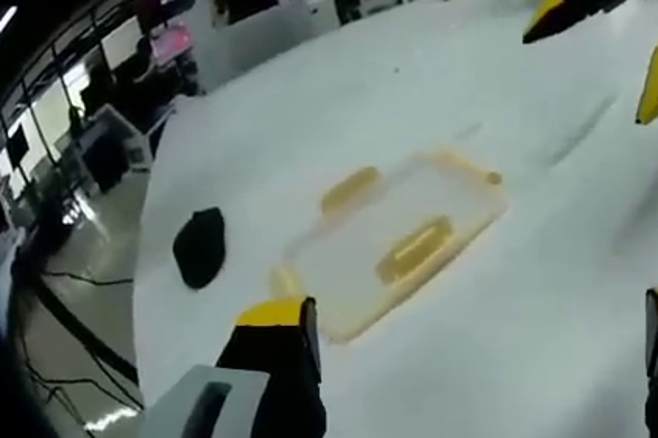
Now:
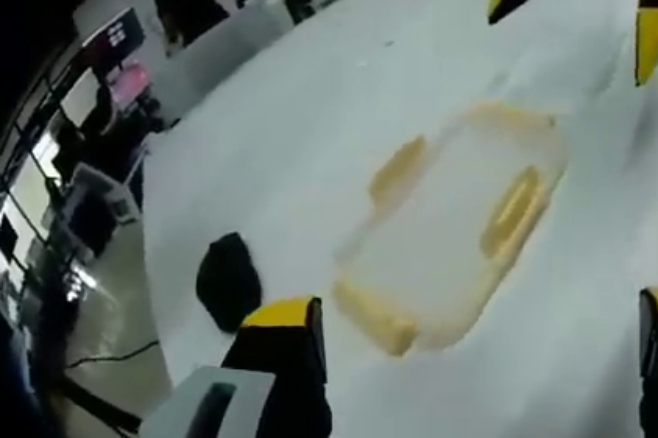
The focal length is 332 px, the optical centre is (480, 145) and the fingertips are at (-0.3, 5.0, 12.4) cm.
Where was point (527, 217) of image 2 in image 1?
[433, 259]
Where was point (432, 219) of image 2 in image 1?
[362, 241]
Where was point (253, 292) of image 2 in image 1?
[218, 260]
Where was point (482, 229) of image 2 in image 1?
[379, 260]
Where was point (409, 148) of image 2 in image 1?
[360, 176]
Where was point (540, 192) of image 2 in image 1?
[449, 241]
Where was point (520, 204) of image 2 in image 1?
[423, 247]
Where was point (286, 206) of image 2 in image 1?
[264, 198]
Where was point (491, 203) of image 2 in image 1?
[396, 239]
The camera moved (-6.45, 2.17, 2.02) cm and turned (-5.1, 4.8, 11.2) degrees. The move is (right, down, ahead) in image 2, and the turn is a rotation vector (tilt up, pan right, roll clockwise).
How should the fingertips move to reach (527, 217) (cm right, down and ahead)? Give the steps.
In image 1: (433, 259)
Lens distortion: small
Corrected for the turn = (433, 259) rotated by (5.1, -4.8, -11.2) degrees = (426, 238)
Shift in x = 426 − 527 = -101 px
Pixels from centre = 426 − 480 = -54 px
Depth = (focal length × move right − pixels from centre × move ahead) / shift = (332 × (-6.45) − (-54) × 2.02) / (-101) = (-2141.4 − (-109.08)) / (-101) = -2032.32 / (-101) = 20.1 cm
Right of the camera ≈ 2.9 cm
Down from the camera ≈ 4.5 cm
From the fingertips = (right, down, depth) − fingertips = (2.9, 4.5, 20.1) − (-0.3, 5.0, 12.4) = (3.2, -0.5, 7.7) cm
Would the fingertips close on that exact spot? no
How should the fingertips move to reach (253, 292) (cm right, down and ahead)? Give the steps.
In image 1: (218, 260)
Lens distortion: too large to triangulate
Depth ≈ 19.2 cm
Right of the camera ≈ -17.5 cm
Down from the camera ≈ 11.3 cm
From the fingertips = (right, down, depth) − fingertips = (-17.5, 11.3, 19.2) − (-0.3, 5.0, 12.4) = (-17.2, 6.3, 6.8) cm
Would the fingertips close on that exact spot? no
